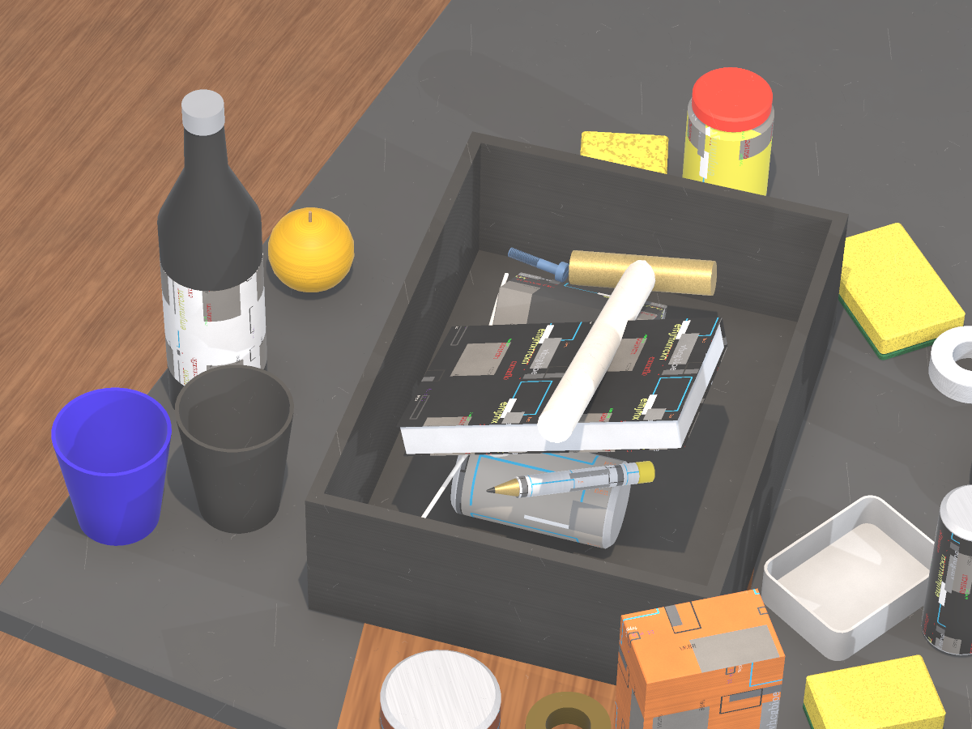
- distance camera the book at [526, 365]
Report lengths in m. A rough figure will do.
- about 2.6 m
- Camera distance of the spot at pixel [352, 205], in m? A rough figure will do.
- about 2.9 m
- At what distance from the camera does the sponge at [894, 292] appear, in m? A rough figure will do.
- about 2.8 m
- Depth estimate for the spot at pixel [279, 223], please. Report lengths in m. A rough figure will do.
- about 2.8 m
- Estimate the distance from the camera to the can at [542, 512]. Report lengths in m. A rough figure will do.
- about 2.6 m
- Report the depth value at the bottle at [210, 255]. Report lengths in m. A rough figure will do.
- about 2.6 m
